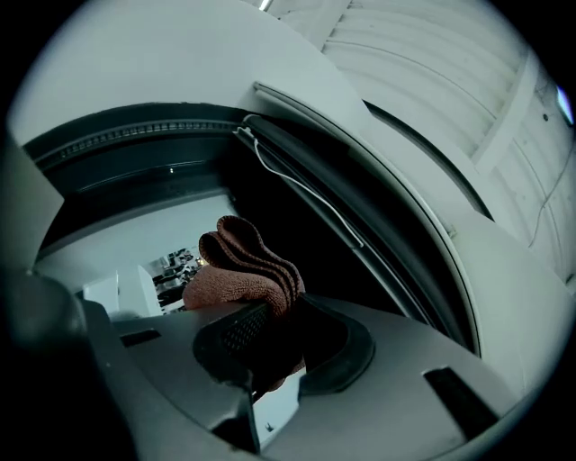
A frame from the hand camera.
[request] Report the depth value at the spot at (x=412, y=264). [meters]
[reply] about 0.131 m
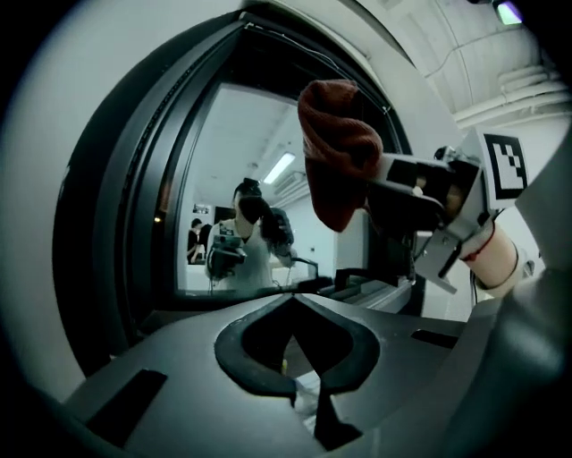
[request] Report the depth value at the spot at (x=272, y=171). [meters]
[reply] about 2.447 m
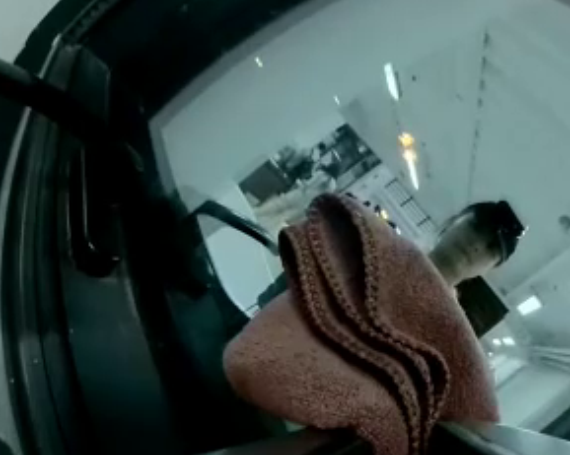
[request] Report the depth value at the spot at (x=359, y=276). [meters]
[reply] about 0.105 m
